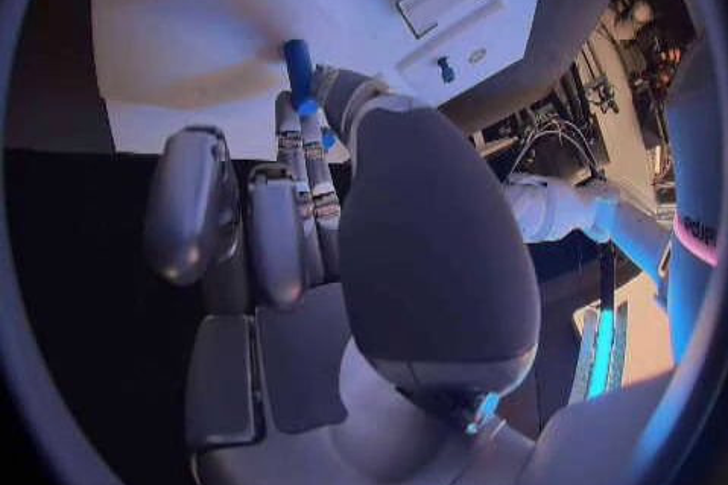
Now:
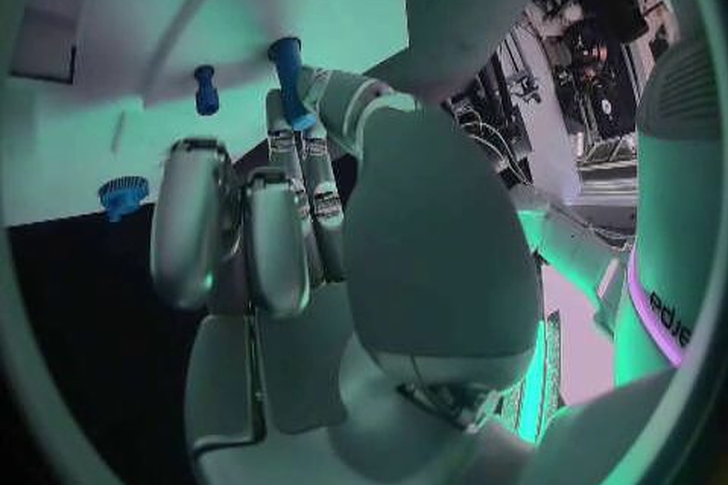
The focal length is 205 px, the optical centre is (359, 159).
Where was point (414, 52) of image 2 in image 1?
[523, 62]
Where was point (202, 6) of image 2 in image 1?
[461, 27]
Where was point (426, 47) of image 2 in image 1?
[529, 59]
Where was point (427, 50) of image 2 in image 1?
[529, 61]
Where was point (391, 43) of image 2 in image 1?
[513, 56]
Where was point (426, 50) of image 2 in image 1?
[529, 61]
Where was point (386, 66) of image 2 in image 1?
[505, 71]
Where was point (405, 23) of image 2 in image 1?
[523, 44]
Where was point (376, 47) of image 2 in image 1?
[505, 58]
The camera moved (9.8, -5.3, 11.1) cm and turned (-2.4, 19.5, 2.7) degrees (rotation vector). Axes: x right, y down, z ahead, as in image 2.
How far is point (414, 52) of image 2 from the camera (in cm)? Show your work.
Match in image 1: (523, 62)
Lens distortion: too large to triangulate
Depth by eye: about 21.9 cm
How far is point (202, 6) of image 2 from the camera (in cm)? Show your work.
Match in image 1: (461, 27)
Lens distortion: too large to triangulate
Depth by eye: about 6.3 cm
